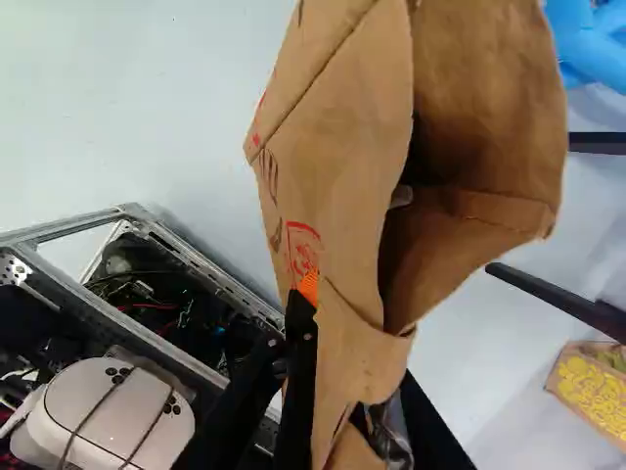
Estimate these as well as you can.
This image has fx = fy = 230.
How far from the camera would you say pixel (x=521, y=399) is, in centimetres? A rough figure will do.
83 centimetres

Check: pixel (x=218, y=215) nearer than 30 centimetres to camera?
no

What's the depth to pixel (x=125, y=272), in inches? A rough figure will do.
18 inches

